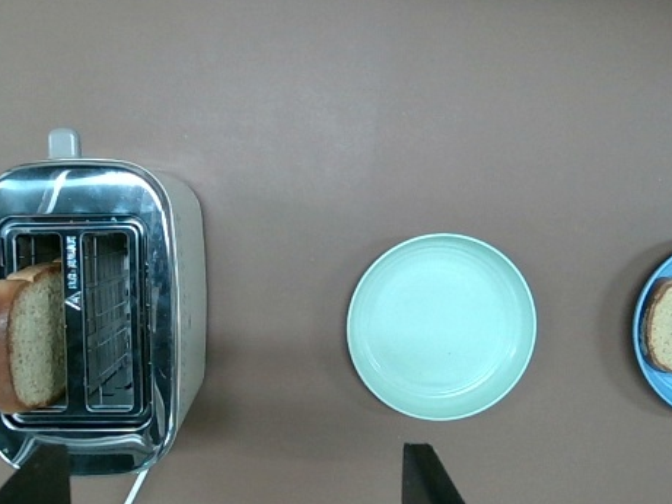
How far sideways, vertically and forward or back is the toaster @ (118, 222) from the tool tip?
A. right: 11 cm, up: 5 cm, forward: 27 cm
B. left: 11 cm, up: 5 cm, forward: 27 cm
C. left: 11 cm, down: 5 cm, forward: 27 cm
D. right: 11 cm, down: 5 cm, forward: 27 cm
B
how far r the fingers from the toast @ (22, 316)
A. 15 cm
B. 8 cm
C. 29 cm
C
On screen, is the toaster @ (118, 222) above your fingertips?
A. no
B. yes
B
